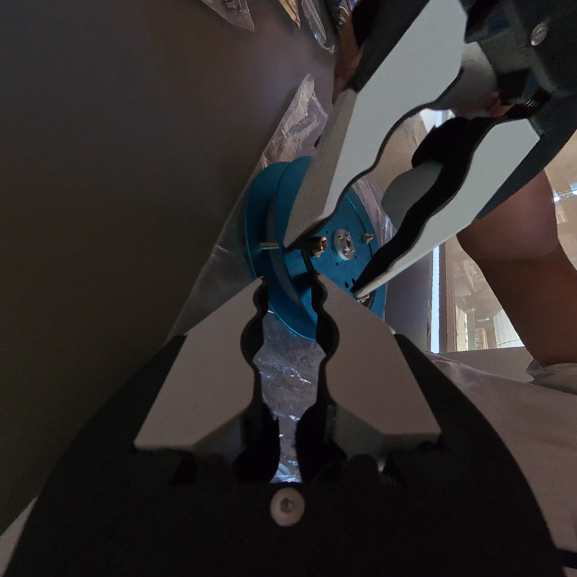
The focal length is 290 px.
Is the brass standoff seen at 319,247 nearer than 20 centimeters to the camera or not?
yes

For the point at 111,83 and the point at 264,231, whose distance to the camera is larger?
point at 264,231

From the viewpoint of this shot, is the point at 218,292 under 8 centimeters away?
no

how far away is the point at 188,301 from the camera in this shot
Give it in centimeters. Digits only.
12.5

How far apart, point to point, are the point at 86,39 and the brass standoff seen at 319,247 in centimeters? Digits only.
12.4

